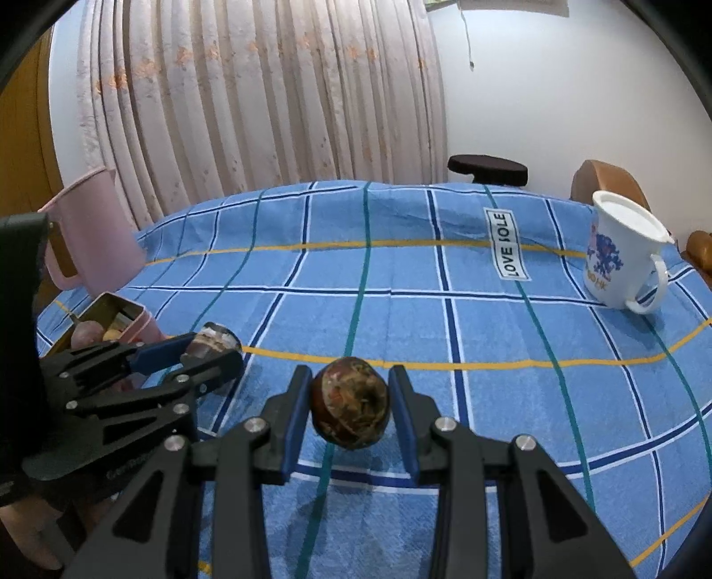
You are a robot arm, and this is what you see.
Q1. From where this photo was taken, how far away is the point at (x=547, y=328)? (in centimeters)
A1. 17.8 cm

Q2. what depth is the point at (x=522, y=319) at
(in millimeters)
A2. 192 mm

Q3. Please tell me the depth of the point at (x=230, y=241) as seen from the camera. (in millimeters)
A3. 357 mm

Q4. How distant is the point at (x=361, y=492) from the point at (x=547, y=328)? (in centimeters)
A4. 18.4 cm

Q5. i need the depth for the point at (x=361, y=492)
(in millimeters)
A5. 115 mm

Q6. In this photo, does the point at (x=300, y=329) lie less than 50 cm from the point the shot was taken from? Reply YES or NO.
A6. YES

